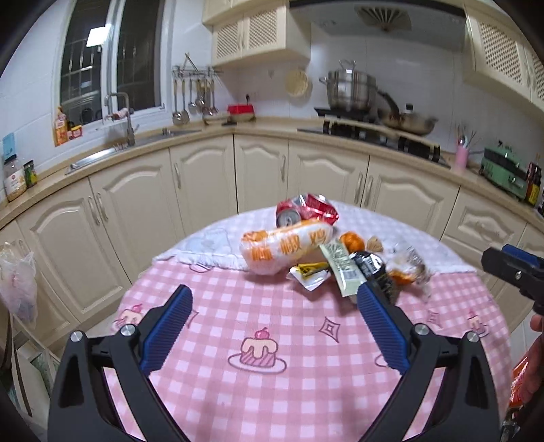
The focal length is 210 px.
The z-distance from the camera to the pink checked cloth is 14.9 centimetres.
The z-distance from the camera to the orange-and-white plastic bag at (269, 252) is 24.4 centimetres.
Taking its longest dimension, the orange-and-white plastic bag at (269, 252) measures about 11.4 centimetres.
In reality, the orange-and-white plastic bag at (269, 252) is 4.7 centimetres wide.
